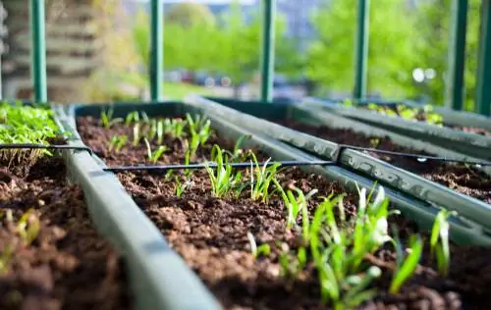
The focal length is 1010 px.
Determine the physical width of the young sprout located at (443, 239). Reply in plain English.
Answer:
1.1 cm, roughly.
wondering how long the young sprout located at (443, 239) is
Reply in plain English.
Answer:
Probably 4.2 cm.
